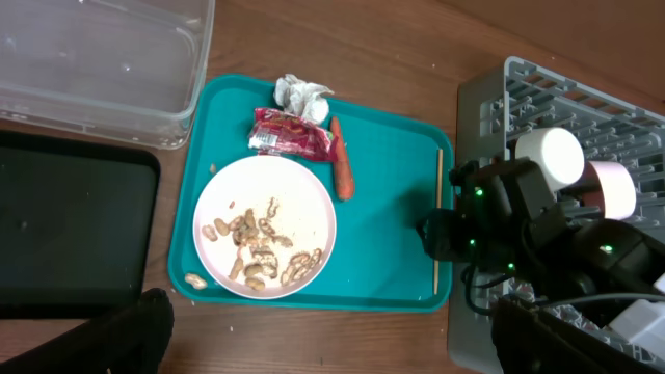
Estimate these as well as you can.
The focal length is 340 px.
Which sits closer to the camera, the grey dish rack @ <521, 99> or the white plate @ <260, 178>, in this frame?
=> the white plate
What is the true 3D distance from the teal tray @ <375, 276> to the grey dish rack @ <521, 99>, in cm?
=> Somewhere around 44.1 cm.
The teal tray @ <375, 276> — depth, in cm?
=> Roughly 50.6 cm from the viewpoint.
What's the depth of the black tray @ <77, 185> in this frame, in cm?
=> It's roughly 39.2 cm from the lens.
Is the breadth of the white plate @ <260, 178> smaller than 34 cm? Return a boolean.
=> True
